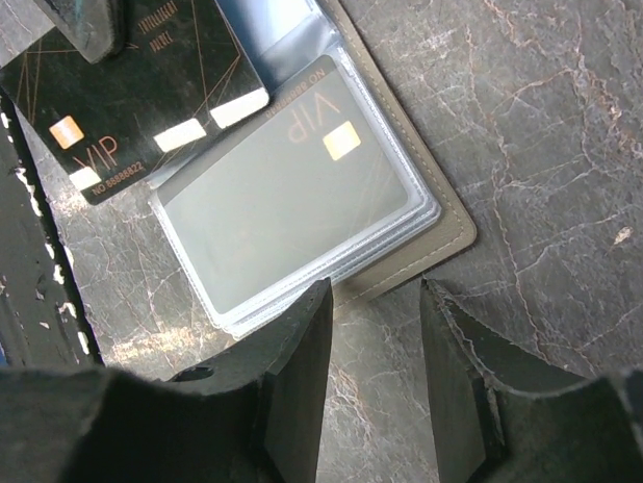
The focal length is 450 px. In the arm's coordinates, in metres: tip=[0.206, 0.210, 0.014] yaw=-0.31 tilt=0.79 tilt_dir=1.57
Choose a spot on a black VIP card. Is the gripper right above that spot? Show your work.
Black VIP card: at (130, 110)
Going straight down, the gripper lands at: (380, 284)
Error right in the picture ≈ -0.083 m
Error up in the picture ≈ 0.059 m
Picture right, in the arm's axes = (cos(yaw), sin(yaw)) = (cos(-0.31), sin(-0.31)) = (0.952, -0.305)
Picture up, in the arm's axes = (-sin(yaw), cos(yaw)) = (0.305, 0.952)
Move = error right × picture right + error up × picture up = -0.083 × (0.952, -0.305) + 0.059 × (0.305, 0.952) = (-0.061, 0.081) m
Target = tip + move = (0.206, 0.210) + (-0.061, 0.081) = (0.145, 0.291) m
Distance to move = √((-0.061)² + 0.081²) = 0.101 m
Lined up (within 0.02 m)? 0.101 ≥ 0.02, so no
